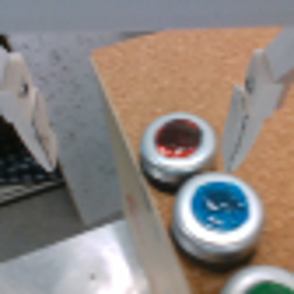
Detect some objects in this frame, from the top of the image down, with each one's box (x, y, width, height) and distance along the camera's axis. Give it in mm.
blue silver round button: [140, 112, 77, 74], 312 mm
red silver round button: [154, 119, 49, 39], 318 mm
blue silver round button: [172, 172, 90, 90], 266 mm

